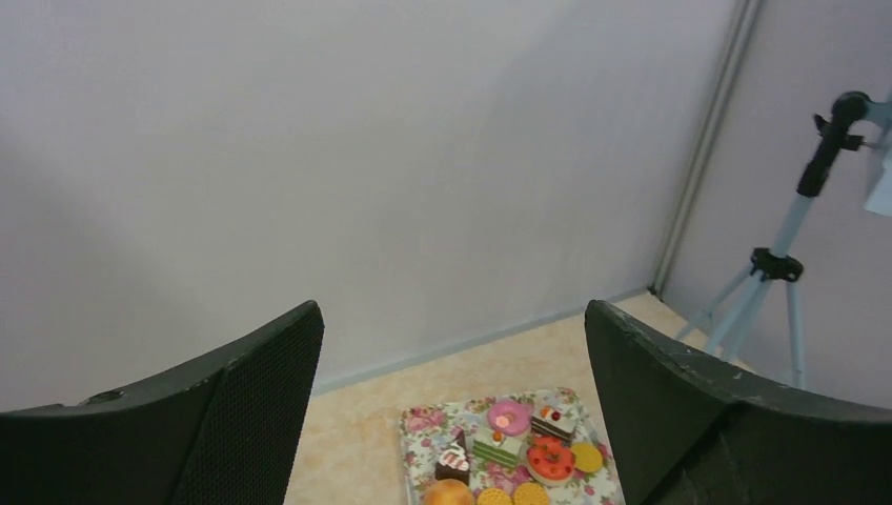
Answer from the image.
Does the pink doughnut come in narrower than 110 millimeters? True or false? true
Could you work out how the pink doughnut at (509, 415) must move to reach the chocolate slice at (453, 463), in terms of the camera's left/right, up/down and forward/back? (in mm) left by 84 millimeters, down by 39 millimeters, back by 76 millimeters
